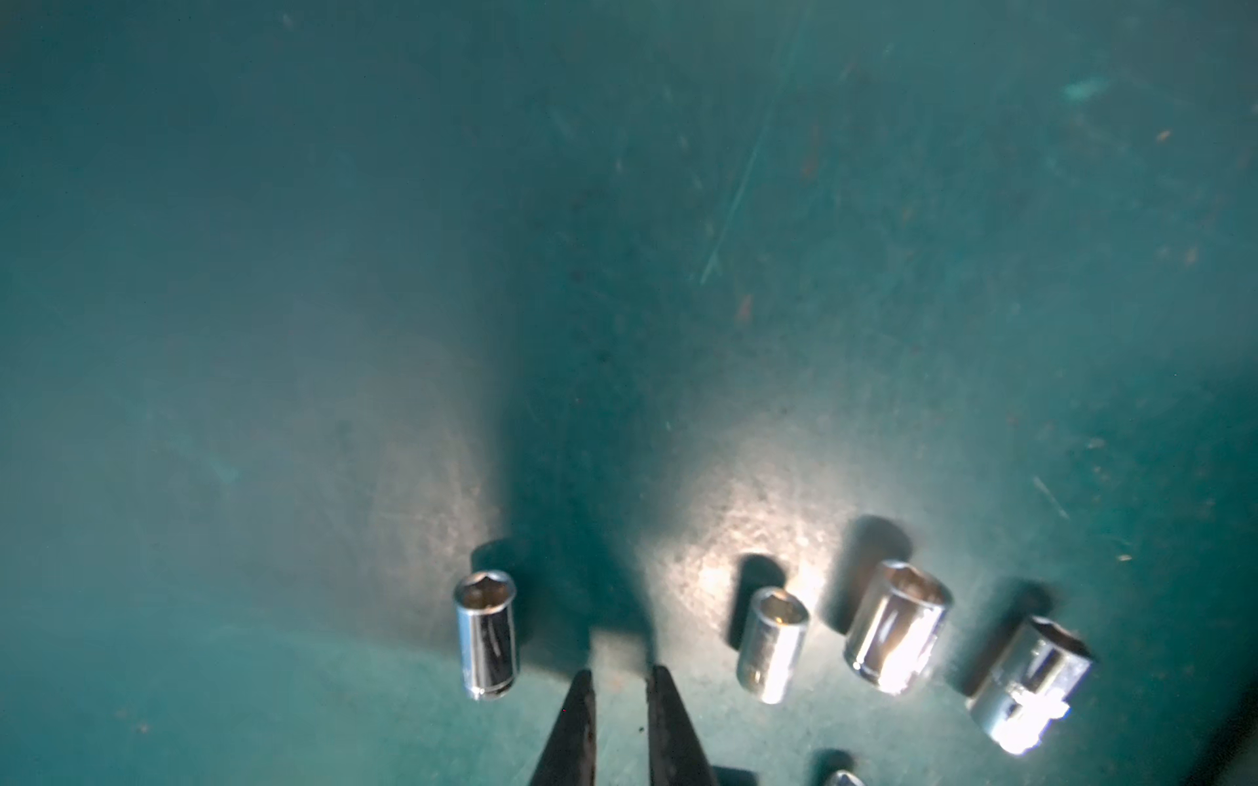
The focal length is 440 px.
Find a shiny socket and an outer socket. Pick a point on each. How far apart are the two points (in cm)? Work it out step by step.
Shiny socket: at (906, 601), depth ≈ 8.0 cm
Outer socket: at (1037, 673), depth ≈ 8.9 cm
Offset across the image ≈ 3.7 cm
Depth offset = 8.9 − 8.0 = 0.9 cm
Straight-line distance = √(offset across the image² + depth offset²) = √(3.7² + 0.9²) = 3.8 cm
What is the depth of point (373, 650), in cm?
9.3
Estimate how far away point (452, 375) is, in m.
0.074
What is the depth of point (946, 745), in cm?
10.9
